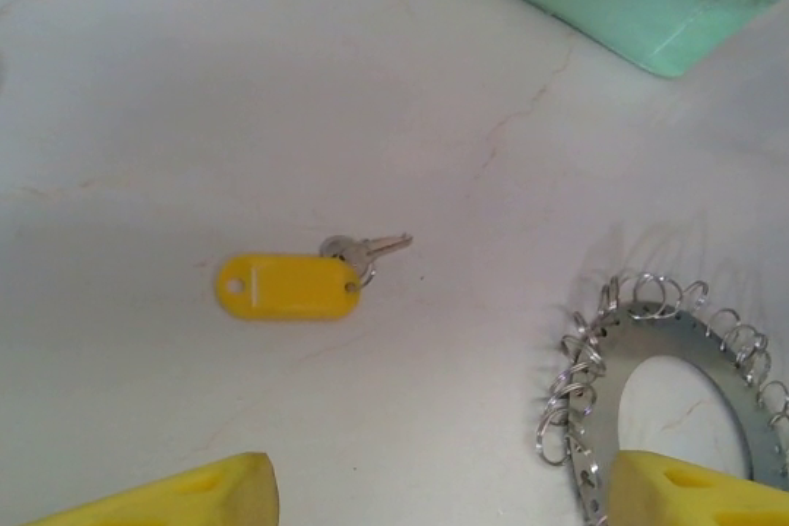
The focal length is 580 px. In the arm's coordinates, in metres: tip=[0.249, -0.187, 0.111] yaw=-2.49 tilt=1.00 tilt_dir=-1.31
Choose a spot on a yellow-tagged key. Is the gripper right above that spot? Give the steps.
Yellow-tagged key: pixel (287, 288)
Where the gripper would land: (276, 508)
Error right in the image ≈ -0.006 m
Error up in the image ≈ 0.068 m
Image right, in the arm's axes = (cos(yaw), sin(yaw)) = (cos(-2.49), sin(-2.49)) = (-0.795, -0.606)
Image up, in the arm's axes = (-sin(yaw), cos(yaw)) = (0.606, -0.795)
Move = error right × image right + error up × image up = -0.006 × (-0.795, -0.606) + 0.068 × (0.606, -0.795) = (0.046, -0.050) m
Goal = tip + move = (0.249, -0.187) + (0.046, -0.050) = (0.295, -0.237) m
Length of the move = √(0.046² + (-0.050)²) = 0.068 m
Lined up (within 0.02 m)? 0.068 ≥ 0.02, so no
